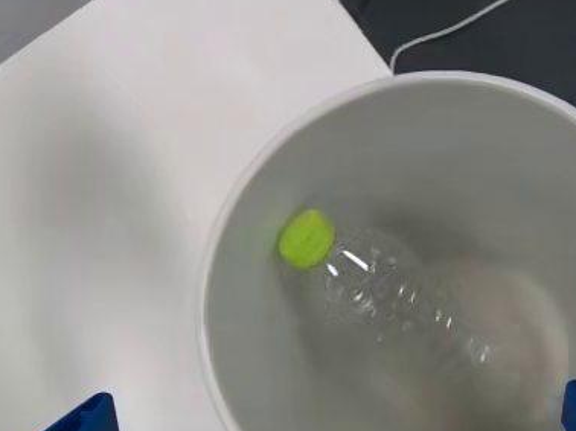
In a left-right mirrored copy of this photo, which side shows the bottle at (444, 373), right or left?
left
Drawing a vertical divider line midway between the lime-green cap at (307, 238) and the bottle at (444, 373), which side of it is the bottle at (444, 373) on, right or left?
right
